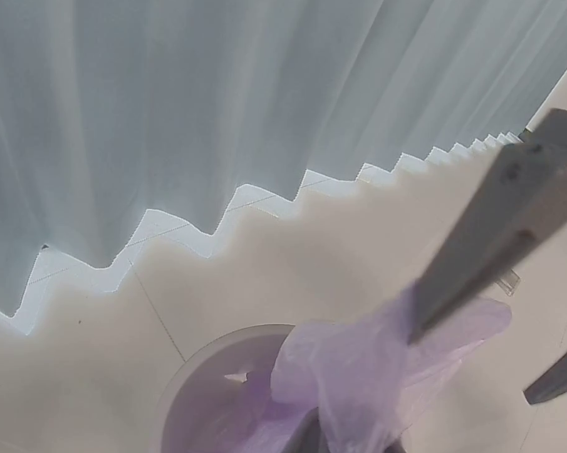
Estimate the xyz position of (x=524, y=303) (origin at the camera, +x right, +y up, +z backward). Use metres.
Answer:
(0.690, -0.222, -0.763)

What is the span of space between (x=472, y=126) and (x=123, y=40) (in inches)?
50.12

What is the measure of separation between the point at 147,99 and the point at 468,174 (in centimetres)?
119.3

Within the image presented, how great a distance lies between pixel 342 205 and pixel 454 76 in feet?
1.588

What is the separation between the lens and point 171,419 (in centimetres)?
23.4

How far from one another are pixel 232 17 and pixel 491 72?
36.97 inches

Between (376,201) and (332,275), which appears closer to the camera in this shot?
(332,275)

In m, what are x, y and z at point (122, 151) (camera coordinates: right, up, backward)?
(-0.231, 0.107, -0.441)

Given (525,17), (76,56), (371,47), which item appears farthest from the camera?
(525,17)

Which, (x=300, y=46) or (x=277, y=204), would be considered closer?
(x=300, y=46)

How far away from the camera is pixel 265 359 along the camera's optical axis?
12.37 inches

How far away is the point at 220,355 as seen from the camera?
0.907ft

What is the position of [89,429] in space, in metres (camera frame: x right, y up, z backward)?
(-0.280, -0.277, -0.377)

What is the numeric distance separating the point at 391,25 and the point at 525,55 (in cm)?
80.1

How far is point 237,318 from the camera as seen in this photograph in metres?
0.555

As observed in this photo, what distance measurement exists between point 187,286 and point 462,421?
57.8 centimetres

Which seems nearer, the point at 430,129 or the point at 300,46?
the point at 300,46

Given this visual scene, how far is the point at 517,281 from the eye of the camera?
81.6 centimetres

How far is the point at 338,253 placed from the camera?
0.714 meters

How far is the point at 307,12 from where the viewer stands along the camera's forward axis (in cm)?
46.8

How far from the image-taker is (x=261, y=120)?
0.621m

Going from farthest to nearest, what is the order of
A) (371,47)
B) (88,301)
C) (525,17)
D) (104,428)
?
(525,17), (371,47), (88,301), (104,428)

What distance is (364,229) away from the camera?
787 millimetres
